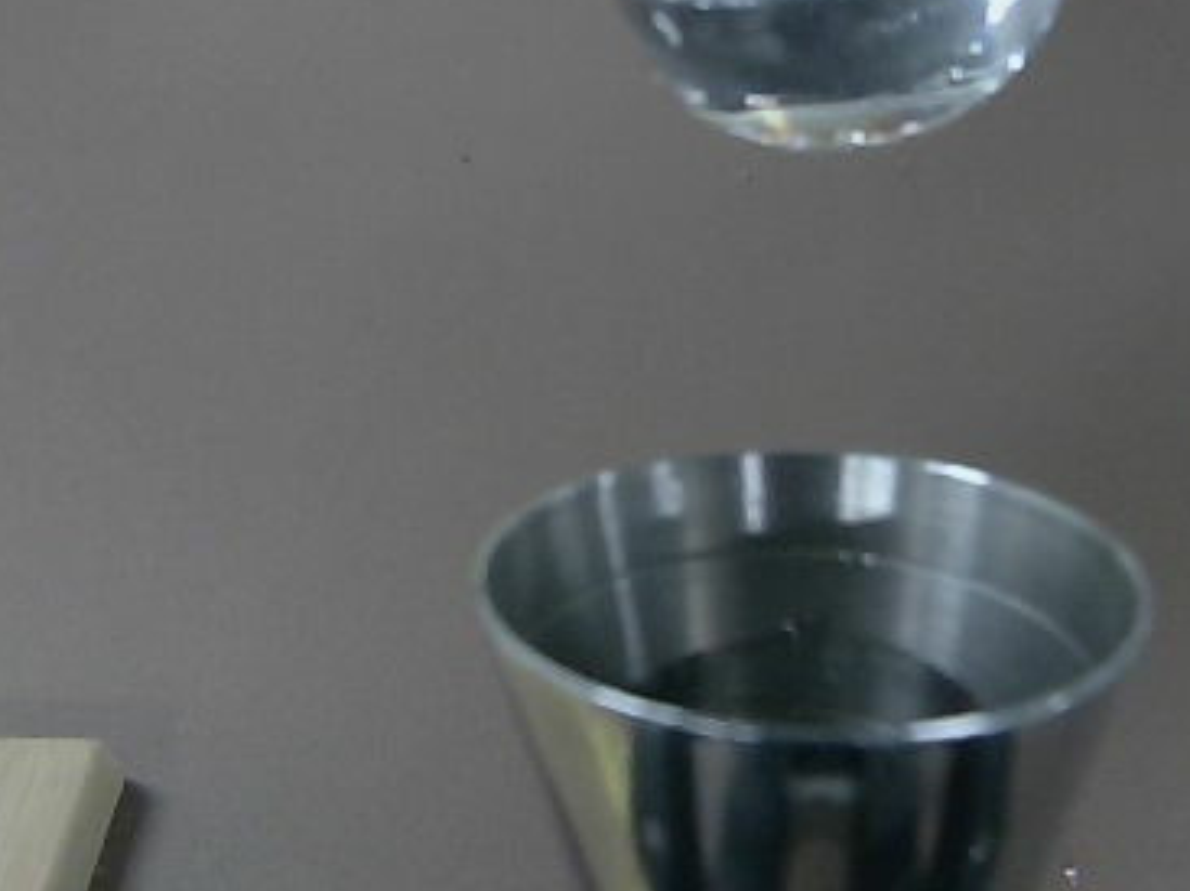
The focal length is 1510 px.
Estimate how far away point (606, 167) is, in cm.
49.8
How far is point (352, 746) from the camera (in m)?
0.351
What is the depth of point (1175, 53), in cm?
51.9
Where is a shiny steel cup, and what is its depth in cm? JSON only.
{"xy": [804, 681], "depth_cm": 13.0}
